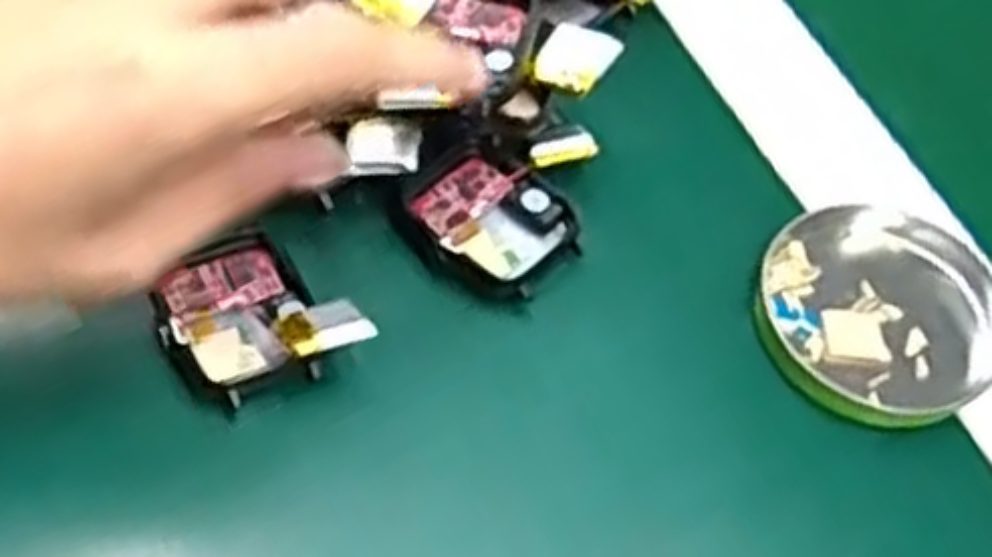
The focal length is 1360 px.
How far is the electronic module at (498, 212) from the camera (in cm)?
36.7
